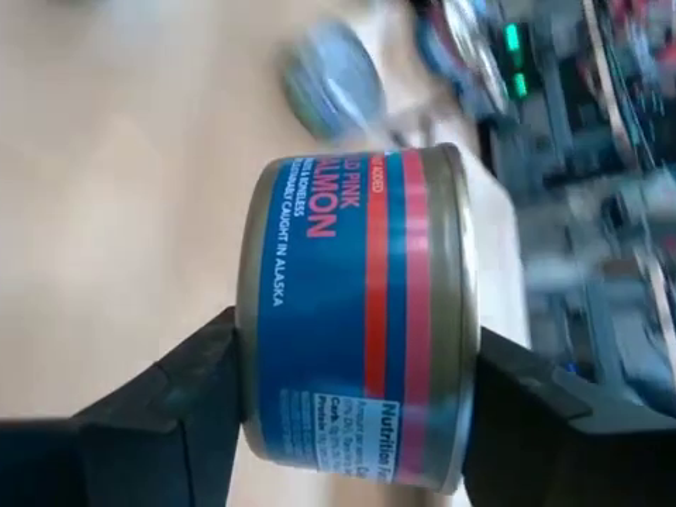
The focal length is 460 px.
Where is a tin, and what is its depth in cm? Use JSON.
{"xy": [358, 323], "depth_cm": 8.1}
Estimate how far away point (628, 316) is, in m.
2.513
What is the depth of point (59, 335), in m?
0.187
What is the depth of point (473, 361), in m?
0.080
